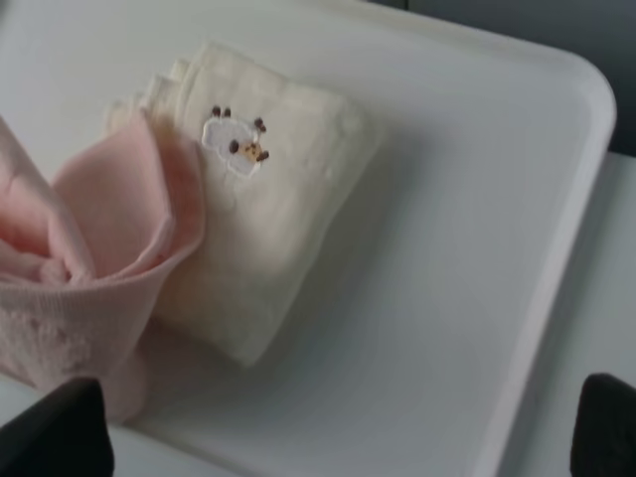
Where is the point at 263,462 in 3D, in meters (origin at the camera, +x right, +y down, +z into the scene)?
(-0.027, 0.113, 0.311)

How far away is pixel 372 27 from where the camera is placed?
0.340m

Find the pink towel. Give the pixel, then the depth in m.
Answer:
(109, 229), 0.290 m

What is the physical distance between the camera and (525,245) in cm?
30.7

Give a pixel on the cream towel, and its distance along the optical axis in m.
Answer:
(287, 199), 0.292 m

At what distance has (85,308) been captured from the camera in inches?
8.98

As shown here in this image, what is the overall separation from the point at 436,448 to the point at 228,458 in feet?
0.352

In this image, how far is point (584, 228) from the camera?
305 millimetres

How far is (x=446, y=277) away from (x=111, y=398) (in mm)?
174

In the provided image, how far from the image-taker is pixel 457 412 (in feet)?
0.983

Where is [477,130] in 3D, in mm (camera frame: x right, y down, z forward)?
(85, -60, 321)

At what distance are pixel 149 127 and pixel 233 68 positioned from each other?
0.167 ft

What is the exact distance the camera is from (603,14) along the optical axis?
0.946ft

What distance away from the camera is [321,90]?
0.297 m

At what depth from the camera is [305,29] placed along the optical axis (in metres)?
0.346

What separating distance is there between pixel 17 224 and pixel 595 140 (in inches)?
10.90
